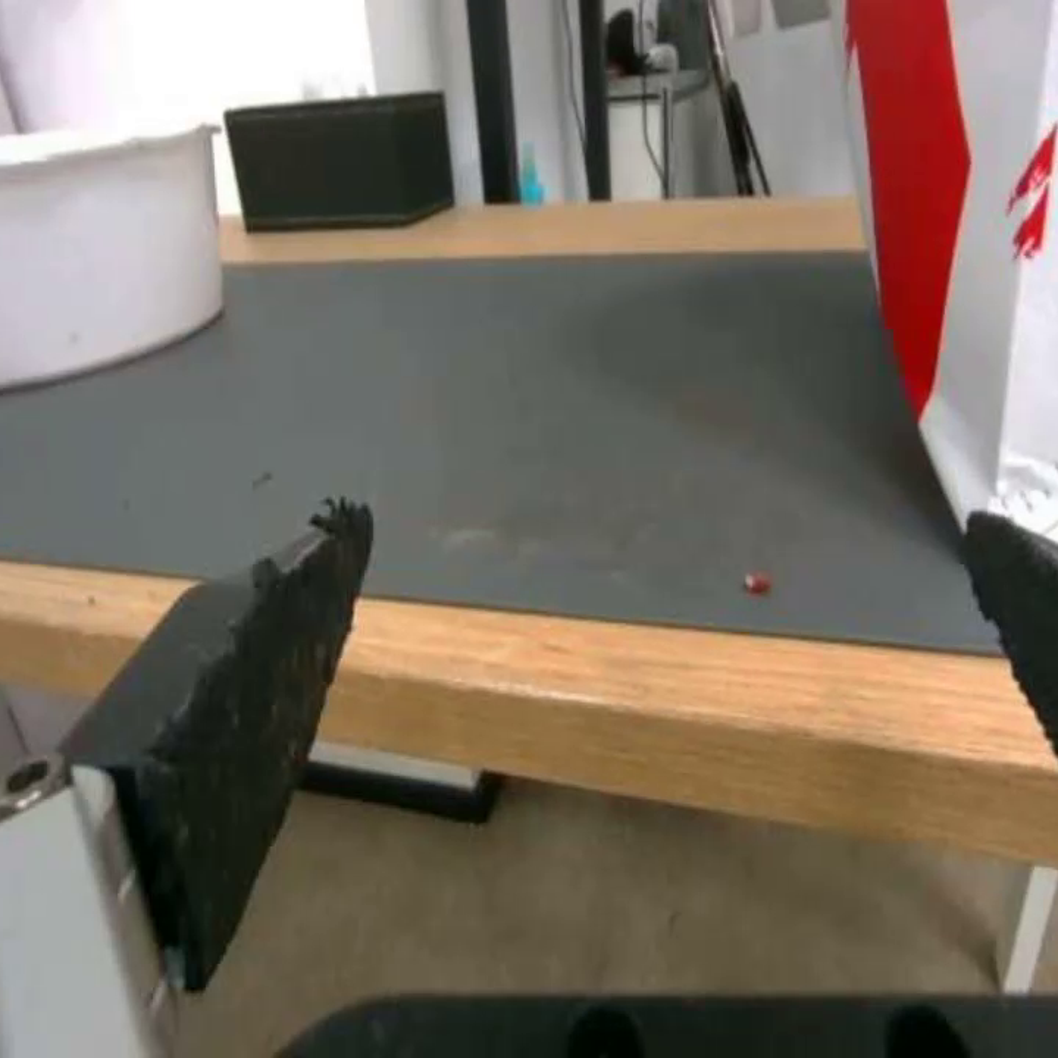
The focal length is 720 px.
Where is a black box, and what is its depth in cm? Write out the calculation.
Location: (334, 163)
Edges: (235, 174), (449, 155)
Size in pixels = √((449 − 235)² + (174 − 155)²) = 215 px
True size ≈ 23.0 cm
Distance from the camera = focal length × true size / size in pixels = 720 × 23.0 / 215 = 77.0 cm
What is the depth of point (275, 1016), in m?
1.026
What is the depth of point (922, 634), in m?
0.221
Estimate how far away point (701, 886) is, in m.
1.116
